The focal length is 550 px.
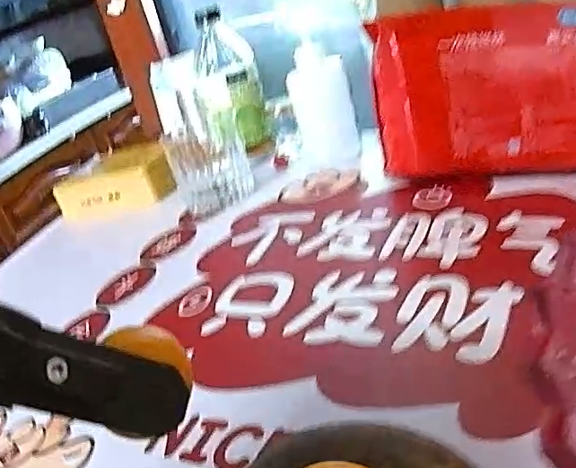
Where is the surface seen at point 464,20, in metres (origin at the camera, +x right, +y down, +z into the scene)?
(0.134, -0.183, 0.411)

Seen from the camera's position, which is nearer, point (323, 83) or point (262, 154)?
point (323, 83)

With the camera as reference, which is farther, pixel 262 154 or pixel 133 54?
pixel 133 54

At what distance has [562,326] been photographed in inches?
7.31

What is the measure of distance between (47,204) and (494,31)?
142.2cm

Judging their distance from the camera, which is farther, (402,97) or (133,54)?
(133,54)

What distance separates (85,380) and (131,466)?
0.198 meters

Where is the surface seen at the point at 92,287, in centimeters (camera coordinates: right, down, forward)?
(-18.3, 4.2, 49.3)

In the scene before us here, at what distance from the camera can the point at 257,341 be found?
340 mm

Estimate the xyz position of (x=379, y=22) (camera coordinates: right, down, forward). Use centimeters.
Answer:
(7.1, -18.5, 44.1)

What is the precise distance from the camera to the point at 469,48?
16.50 inches

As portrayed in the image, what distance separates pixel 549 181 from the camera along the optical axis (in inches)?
17.30

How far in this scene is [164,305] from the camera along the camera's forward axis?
0.418 metres

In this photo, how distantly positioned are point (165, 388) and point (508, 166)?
1.331 feet

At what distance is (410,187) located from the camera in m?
0.489

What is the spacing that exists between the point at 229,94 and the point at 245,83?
0.023 m

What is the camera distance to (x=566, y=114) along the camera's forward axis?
415 millimetres

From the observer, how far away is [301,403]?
279 millimetres

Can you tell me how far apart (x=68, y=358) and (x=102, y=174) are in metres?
0.619

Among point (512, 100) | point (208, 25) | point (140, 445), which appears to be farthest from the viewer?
point (208, 25)

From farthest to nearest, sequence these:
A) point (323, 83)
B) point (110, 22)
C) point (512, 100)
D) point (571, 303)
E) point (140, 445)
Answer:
point (110, 22) > point (323, 83) > point (512, 100) > point (140, 445) > point (571, 303)

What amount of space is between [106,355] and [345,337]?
22.3cm

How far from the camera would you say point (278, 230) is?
0.477 meters
